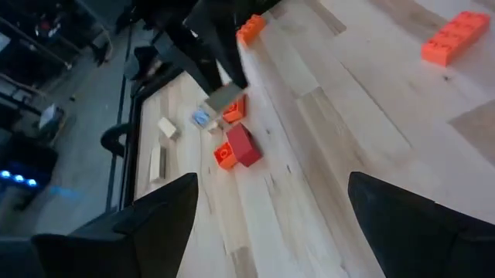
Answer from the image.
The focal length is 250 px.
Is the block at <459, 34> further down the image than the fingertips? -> No
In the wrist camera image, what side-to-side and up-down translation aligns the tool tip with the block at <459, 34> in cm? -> 23.0 to the right; 7.4 up
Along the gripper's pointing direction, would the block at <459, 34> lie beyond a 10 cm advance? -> Yes
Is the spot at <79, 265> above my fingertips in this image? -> No
